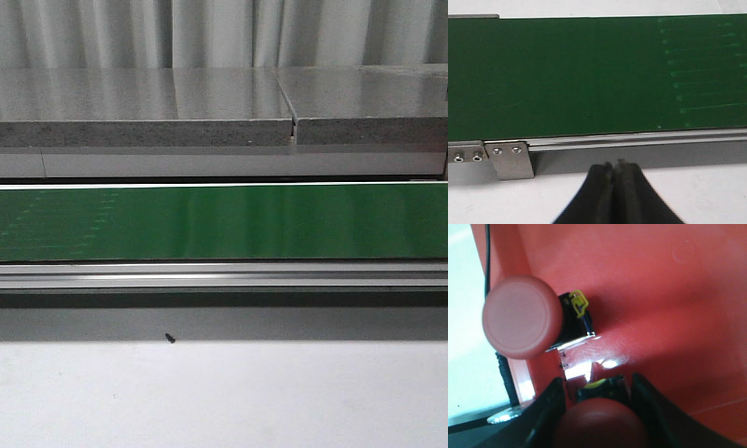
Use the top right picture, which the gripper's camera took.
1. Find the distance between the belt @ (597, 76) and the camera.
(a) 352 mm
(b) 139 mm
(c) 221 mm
a
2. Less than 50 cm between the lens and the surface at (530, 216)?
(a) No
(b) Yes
b
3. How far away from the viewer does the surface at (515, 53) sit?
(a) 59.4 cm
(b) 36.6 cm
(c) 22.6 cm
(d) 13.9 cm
b
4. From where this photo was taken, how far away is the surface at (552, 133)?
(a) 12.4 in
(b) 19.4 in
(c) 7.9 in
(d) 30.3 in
a
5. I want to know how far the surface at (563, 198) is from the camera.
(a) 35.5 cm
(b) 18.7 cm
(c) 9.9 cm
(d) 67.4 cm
a
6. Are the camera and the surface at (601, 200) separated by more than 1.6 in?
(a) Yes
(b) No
a
